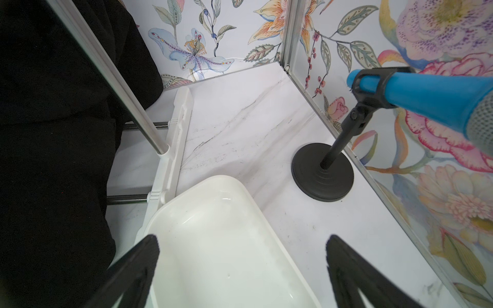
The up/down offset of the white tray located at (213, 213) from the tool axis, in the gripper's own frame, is 15.0cm down.
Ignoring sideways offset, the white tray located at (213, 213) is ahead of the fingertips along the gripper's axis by 16.6cm.
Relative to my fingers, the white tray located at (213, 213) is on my left.
